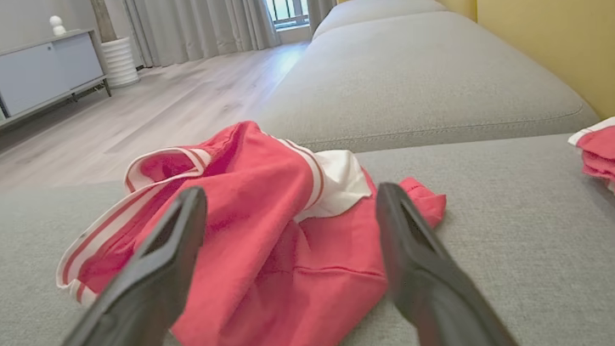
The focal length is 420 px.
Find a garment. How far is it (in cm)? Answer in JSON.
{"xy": [268, 234], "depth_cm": 23.6}
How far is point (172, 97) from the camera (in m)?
2.699
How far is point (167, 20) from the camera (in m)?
3.943
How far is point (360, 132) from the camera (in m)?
0.634
